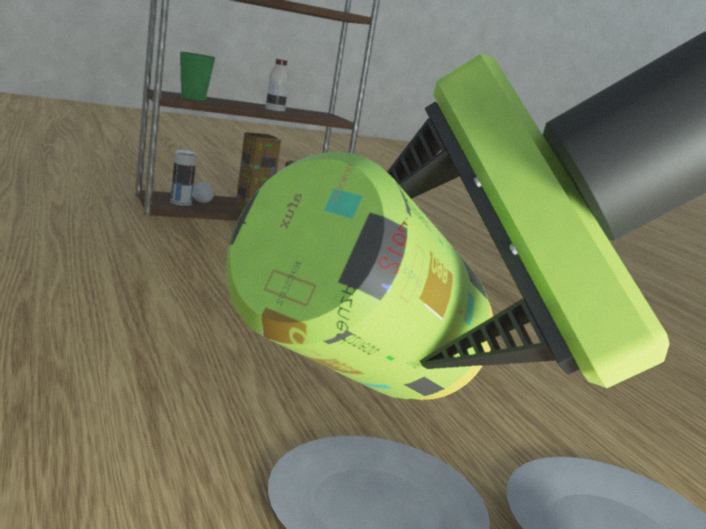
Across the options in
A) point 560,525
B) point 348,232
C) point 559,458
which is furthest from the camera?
point 559,458

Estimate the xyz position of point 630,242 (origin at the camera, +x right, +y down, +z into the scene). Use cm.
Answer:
(93.0, -7.2, 238.5)

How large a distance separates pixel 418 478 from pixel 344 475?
0.284ft

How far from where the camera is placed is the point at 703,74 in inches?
9.57

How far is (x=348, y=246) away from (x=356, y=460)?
637 millimetres

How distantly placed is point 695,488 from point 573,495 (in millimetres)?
193

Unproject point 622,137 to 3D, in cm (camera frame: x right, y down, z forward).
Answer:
(9.4, -4.5, 24.9)

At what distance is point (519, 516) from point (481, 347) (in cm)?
55.4

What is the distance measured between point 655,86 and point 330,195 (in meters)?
0.120

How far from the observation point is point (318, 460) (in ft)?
2.663

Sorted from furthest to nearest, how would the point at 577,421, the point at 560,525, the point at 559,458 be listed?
the point at 577,421 → the point at 559,458 → the point at 560,525

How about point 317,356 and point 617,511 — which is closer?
point 317,356

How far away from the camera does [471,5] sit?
4.061m

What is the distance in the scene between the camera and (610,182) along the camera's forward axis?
0.251 metres

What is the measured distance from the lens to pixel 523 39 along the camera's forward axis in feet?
13.975

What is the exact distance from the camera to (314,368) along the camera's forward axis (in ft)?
3.497

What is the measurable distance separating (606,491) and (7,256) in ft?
3.522

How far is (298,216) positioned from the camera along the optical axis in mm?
253

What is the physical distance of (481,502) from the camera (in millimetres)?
775

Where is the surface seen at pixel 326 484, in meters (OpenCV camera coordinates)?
(-0.029, 0.242, 0.783)

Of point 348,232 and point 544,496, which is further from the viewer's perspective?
point 544,496

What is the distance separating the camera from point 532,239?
0.265 metres

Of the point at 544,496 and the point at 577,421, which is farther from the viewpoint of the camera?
the point at 577,421
